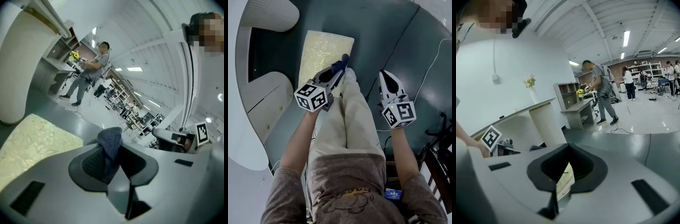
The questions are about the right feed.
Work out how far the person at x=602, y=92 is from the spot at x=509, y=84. 1.68 m
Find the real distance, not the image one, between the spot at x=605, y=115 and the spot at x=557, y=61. 2.16 m
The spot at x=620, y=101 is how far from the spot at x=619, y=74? 3.07 m
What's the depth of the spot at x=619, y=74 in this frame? 3.96 m
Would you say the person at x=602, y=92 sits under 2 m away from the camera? Yes
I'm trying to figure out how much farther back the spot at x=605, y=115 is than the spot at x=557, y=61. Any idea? 0.59 m
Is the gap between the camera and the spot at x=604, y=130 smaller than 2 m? Yes
